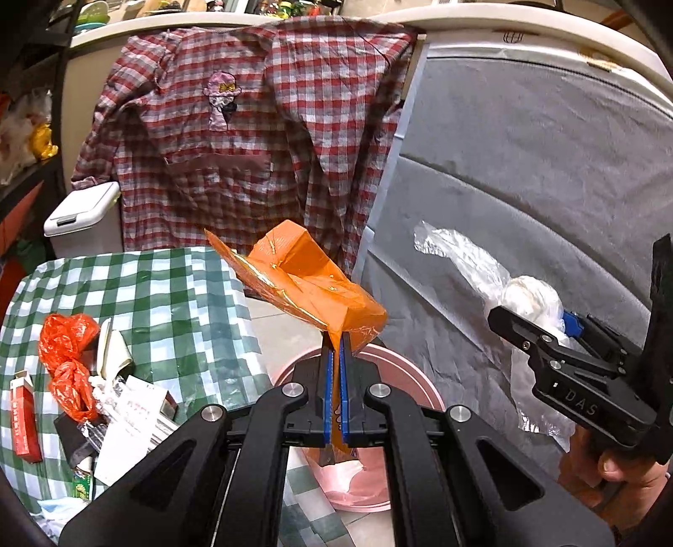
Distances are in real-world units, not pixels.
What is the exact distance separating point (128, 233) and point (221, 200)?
0.323 m

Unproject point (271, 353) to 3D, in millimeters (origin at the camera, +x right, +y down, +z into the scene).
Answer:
(-178, 214, 663)

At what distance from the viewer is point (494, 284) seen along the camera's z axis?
15.9 centimetres

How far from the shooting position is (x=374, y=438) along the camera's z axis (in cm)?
6.5

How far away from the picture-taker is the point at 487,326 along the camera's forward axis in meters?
0.301

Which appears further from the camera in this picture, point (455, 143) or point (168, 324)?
point (455, 143)

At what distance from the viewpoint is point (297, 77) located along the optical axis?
396 millimetres

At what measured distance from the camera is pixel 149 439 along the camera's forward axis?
141 mm

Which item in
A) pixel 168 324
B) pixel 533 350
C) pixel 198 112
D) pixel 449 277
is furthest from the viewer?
pixel 198 112

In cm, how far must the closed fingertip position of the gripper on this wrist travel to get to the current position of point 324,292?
3.1

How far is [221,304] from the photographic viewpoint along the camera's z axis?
0.335 m

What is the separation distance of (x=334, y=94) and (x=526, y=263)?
1.393ft

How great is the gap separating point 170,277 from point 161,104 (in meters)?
0.480

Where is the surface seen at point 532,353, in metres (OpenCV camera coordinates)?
(0.110, 0.044, 0.110)

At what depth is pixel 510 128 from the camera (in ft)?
0.758

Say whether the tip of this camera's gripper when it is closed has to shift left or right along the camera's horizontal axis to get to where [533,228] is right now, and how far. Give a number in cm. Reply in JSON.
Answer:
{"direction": "right", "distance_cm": 22.8}

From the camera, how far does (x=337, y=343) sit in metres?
0.110

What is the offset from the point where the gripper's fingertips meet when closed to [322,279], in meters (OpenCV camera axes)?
(-0.010, -0.031, 0.044)

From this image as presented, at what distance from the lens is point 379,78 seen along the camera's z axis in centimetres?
35.8

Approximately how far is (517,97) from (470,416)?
1.158 ft

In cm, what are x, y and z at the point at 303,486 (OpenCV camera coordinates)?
(-3.2, 19.8, 18.0)

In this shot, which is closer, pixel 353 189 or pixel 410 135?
pixel 410 135

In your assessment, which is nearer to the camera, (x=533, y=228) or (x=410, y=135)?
(x=533, y=228)

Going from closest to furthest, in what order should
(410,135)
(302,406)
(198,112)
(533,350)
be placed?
(302,406)
(533,350)
(410,135)
(198,112)

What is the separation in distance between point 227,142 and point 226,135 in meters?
0.018

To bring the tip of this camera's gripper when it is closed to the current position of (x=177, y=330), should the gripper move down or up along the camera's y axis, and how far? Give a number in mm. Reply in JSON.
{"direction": "down", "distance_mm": 37}

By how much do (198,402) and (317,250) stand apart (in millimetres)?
205
